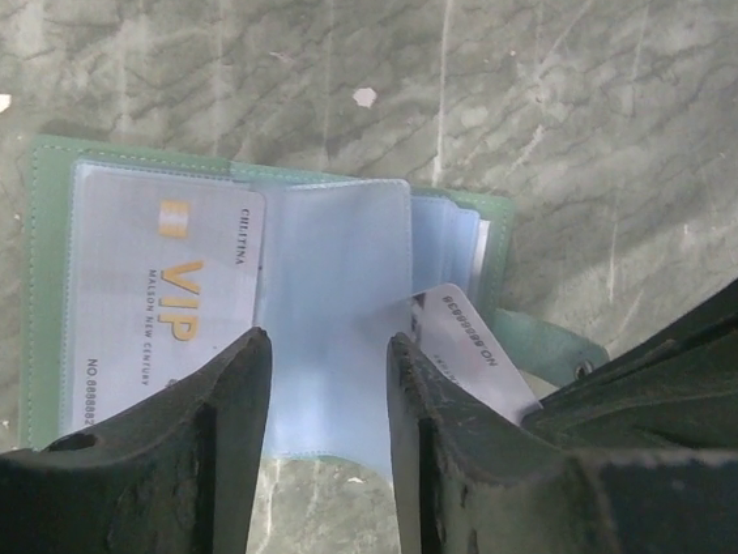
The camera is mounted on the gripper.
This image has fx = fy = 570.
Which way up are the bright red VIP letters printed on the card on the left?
They're gold, not red, and turned sideways.

Depth estimate for the card holder at pixel 48,284, please. Report lengths in inches. Round it. Just the number.
7

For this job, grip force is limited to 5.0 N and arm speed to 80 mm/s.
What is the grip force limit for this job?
5.0 N

From where this photo was taken, how far away is the spot at 461,463 (inches)? Round it. Just the number.
3

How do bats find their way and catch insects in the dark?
Many bats make high-pitched calls and listen for the echoes.

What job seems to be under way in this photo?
A card seems to be being put into or taken out of a card holder.

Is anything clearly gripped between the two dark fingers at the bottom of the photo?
No, the two fingers are apart and nothing is clearly gripped between them, though one is right beside a pale card.

